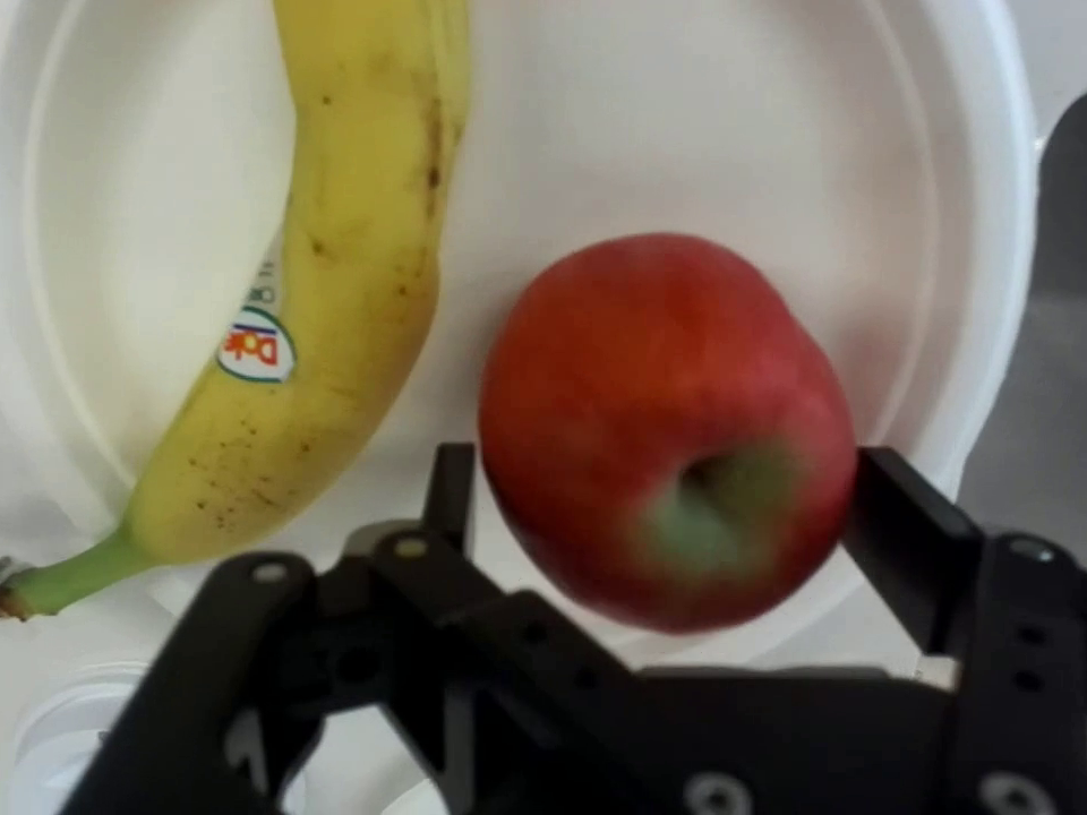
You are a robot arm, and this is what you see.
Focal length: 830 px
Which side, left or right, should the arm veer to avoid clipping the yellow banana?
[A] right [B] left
A
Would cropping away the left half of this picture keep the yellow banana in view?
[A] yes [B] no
B
